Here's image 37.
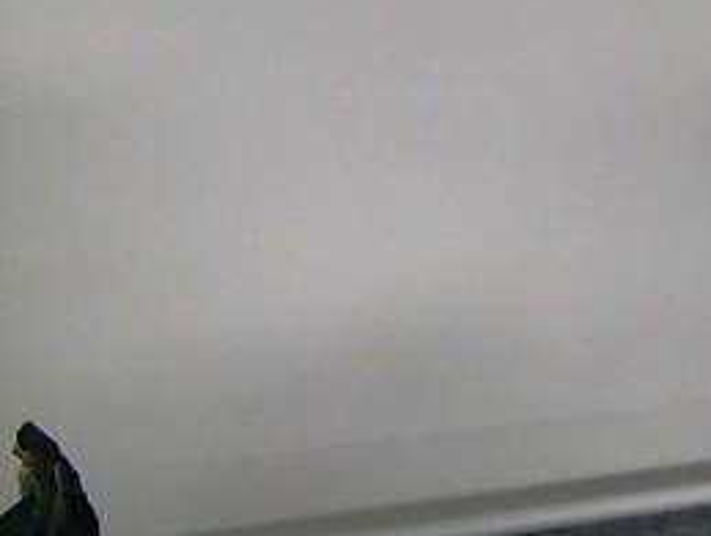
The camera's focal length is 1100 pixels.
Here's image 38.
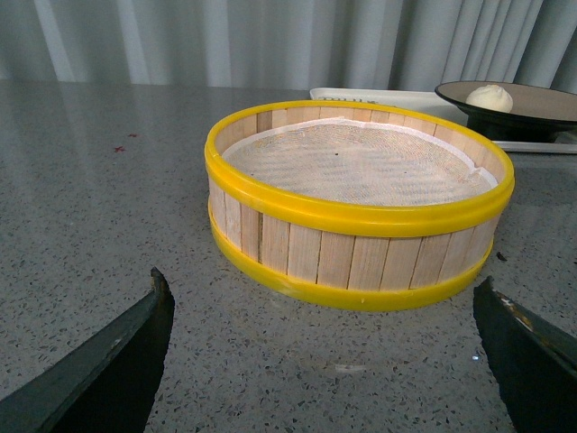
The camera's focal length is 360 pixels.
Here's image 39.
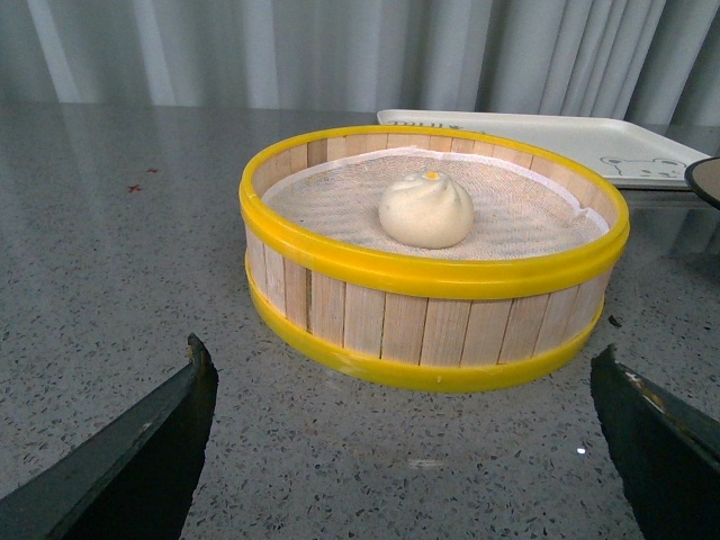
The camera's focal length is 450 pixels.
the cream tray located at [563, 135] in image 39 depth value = 64.9 cm.
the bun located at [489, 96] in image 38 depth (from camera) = 46.5 cm.
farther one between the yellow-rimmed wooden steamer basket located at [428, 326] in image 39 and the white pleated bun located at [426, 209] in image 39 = The white pleated bun.
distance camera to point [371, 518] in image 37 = 21.2 cm.
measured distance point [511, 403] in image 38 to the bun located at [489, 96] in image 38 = 48.1 cm.
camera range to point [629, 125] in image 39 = 67.7 cm.
